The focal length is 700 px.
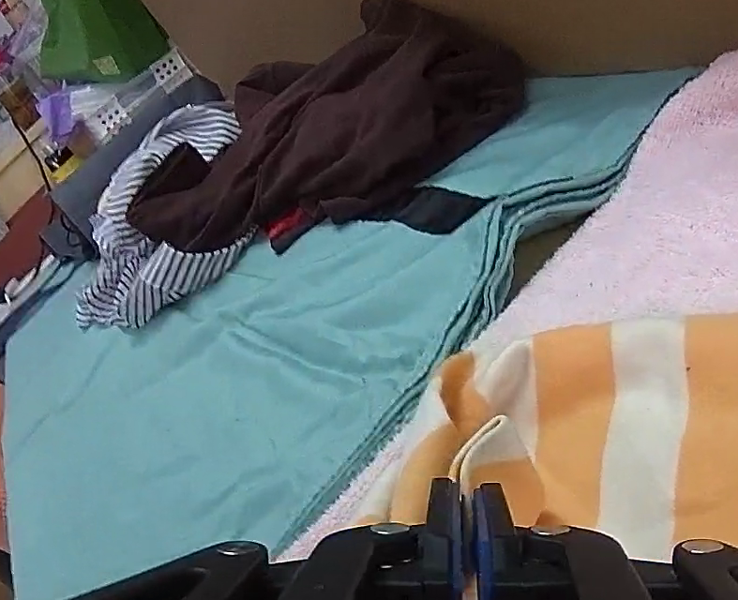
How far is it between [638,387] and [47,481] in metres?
0.41

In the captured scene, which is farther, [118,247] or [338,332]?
[118,247]

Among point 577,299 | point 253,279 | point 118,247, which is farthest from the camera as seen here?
point 118,247

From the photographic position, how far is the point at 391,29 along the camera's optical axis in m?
0.51

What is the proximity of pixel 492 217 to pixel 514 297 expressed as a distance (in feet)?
0.14

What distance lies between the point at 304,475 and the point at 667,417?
0.534 feet

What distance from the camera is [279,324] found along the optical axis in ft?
1.37

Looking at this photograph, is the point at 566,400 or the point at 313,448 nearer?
the point at 566,400

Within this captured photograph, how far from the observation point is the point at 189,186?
0.59 m

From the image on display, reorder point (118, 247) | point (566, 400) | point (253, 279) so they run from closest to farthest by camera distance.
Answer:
1. point (566, 400)
2. point (253, 279)
3. point (118, 247)

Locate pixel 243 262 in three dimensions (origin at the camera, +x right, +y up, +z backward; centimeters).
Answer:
(-9.7, 2.9, -53.1)

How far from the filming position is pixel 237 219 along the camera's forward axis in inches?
21.43

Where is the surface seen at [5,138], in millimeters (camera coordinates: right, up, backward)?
(-783, 343, -1321)

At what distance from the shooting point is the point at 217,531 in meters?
0.30

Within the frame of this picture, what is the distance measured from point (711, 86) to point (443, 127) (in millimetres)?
202

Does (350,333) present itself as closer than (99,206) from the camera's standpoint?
Yes

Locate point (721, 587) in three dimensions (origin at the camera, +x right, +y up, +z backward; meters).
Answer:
(0.042, -0.035, -0.072)

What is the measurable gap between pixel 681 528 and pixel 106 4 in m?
1.16

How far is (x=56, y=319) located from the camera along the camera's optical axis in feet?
2.42

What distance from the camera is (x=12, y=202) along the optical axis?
1298 mm

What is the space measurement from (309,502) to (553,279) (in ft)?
0.46

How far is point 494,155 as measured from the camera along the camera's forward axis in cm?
42.9

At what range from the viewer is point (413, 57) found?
0.47 m
